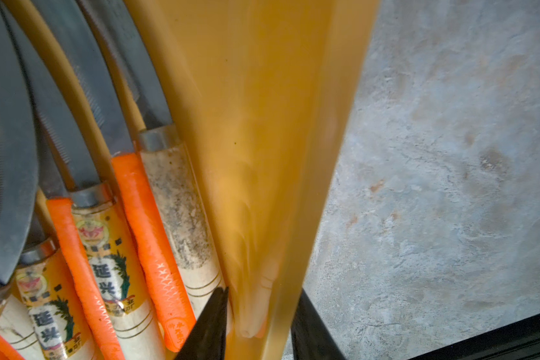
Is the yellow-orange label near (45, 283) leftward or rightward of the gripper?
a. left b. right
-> a.
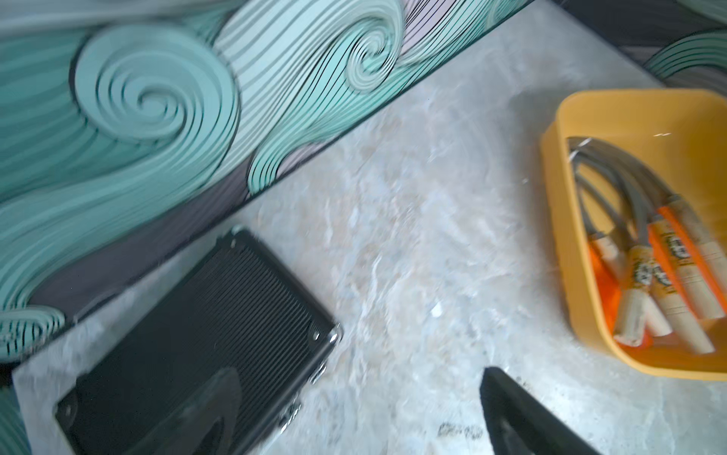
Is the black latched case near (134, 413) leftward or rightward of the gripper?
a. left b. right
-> a.
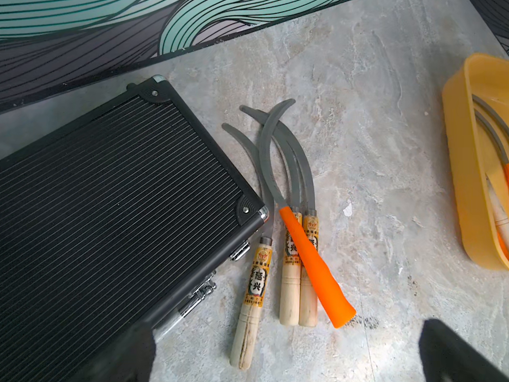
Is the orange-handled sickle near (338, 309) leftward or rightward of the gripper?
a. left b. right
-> b.
